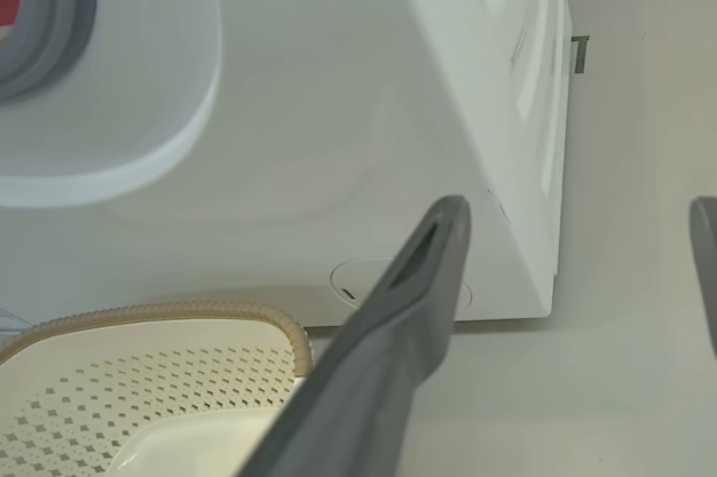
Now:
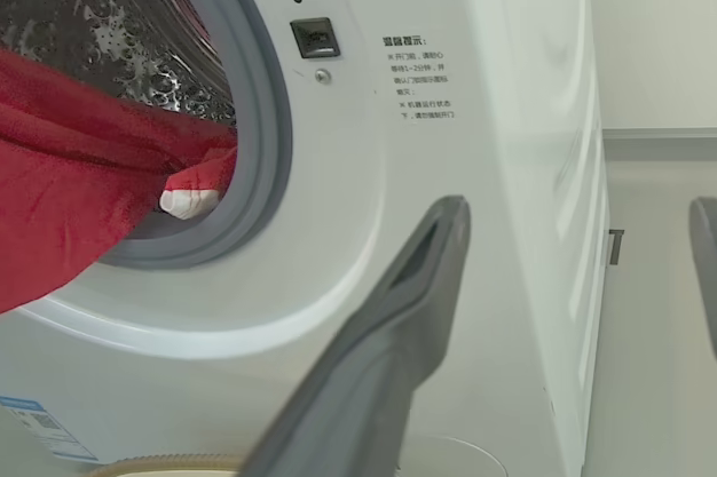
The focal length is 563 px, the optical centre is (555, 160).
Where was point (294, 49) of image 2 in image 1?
out of view
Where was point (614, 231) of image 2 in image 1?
[577, 38]
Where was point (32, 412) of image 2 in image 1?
out of view
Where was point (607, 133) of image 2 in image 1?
out of view
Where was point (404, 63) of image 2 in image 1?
out of view
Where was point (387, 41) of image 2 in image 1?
out of view
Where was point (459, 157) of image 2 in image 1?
out of view
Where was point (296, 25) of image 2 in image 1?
out of view
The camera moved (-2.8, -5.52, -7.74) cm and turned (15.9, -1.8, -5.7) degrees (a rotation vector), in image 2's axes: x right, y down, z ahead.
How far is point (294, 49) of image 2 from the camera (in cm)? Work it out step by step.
Match in image 1: out of view, so can't triangulate
Depth ≈ 29.7 cm
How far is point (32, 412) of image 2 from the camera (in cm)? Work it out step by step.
Match in image 1: out of view, so can't triangulate
Depth ≈ 51.5 cm
